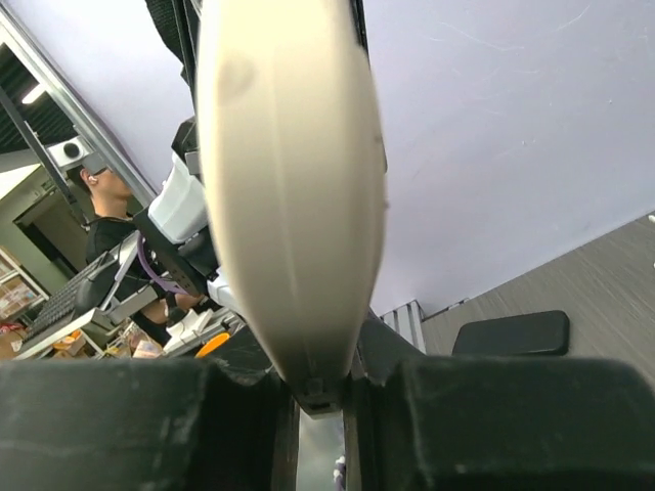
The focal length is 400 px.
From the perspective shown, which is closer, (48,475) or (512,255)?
(48,475)

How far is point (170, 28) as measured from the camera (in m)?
0.248

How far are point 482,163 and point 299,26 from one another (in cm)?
65.8

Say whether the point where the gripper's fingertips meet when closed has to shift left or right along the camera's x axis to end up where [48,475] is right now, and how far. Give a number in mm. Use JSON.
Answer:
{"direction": "left", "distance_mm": 17}

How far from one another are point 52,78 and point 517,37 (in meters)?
0.735

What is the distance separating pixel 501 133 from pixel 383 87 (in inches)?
7.93

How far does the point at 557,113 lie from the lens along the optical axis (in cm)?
61.0

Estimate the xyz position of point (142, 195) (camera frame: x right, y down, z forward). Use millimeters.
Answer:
(-336, -88, 718)

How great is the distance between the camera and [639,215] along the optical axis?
643 millimetres

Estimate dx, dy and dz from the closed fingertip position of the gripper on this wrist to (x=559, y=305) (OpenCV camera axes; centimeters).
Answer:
(31.7, 6.5, 39.4)

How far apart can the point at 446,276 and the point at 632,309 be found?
0.998 feet

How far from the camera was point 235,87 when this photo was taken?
0.051 m

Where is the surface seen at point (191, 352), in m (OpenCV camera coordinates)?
(-0.453, 0.355, 1.319)

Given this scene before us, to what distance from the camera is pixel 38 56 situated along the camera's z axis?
64.7 cm

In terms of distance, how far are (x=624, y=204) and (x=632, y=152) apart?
84mm

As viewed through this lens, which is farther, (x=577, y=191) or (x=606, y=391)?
(x=577, y=191)

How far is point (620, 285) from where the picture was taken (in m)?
0.509

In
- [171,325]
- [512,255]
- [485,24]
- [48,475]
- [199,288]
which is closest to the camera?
[48,475]

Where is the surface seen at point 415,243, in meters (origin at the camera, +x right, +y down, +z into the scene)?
(0.154, -0.002, 0.717)

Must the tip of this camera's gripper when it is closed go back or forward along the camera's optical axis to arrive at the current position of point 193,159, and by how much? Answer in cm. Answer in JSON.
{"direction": "forward", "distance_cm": 15.9}

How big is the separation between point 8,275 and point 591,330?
10.230ft

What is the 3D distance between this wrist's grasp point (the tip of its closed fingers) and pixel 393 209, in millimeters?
563

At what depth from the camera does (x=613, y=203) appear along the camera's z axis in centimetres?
65.4

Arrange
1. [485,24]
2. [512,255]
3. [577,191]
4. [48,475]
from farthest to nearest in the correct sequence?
[512,255]
[577,191]
[485,24]
[48,475]

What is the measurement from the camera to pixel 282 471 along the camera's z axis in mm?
79

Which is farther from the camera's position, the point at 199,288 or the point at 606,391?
the point at 199,288

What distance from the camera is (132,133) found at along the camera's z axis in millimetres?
691
